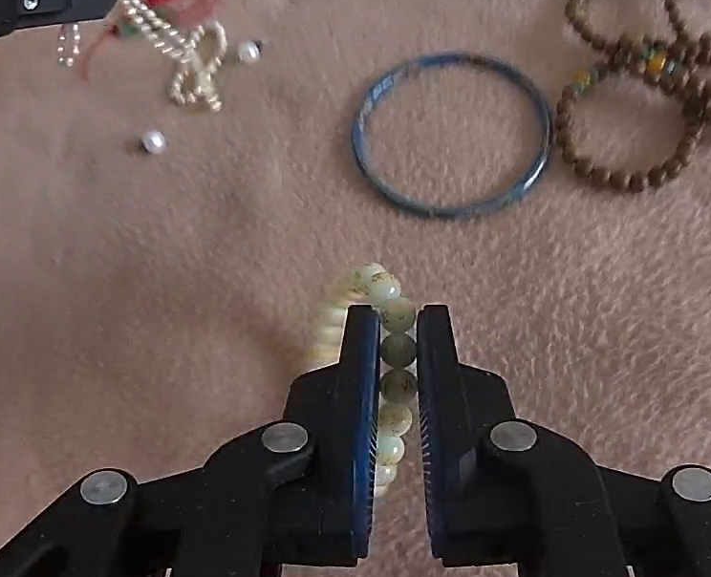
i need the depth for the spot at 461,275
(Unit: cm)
17.8 cm
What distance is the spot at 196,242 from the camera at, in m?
0.200 m
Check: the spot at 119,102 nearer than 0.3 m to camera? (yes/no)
Yes
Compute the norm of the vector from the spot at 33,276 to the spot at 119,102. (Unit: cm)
8.6 cm
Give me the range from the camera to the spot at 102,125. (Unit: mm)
232 mm
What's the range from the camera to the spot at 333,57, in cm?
22.2 cm
